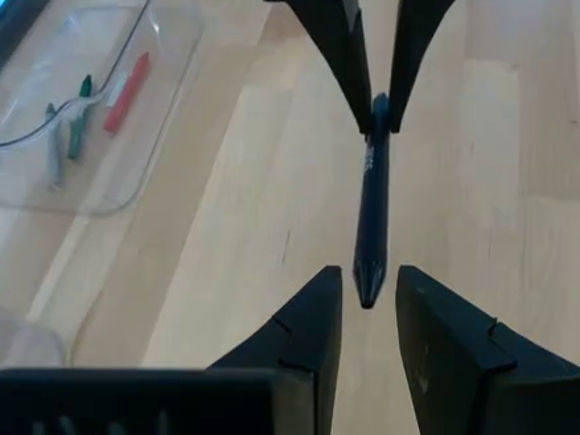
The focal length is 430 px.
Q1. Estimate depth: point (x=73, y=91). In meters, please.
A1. Roughly 0.412 m

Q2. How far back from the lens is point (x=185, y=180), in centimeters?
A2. Roughly 34.9 cm

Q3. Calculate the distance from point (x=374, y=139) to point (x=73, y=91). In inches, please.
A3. Roughly 13.2 in

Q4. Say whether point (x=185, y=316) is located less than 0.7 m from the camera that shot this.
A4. Yep

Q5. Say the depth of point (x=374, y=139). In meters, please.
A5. Roughly 0.187 m

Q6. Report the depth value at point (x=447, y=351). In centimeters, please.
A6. Roughly 6.7 cm

